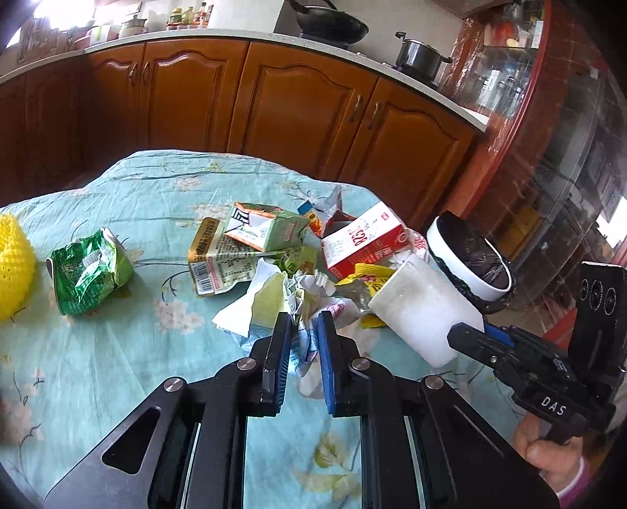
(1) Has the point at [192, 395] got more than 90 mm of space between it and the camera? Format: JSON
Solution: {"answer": false}
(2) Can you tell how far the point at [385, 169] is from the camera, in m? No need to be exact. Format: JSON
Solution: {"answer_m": 0.85}
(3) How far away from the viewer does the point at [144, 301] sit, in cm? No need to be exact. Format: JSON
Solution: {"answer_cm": 17}
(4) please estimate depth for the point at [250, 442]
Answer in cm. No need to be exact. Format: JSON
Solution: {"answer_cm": 12}
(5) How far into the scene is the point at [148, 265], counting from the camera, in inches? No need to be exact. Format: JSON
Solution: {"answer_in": 8}
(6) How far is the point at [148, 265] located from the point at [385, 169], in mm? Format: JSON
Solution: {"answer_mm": 873}
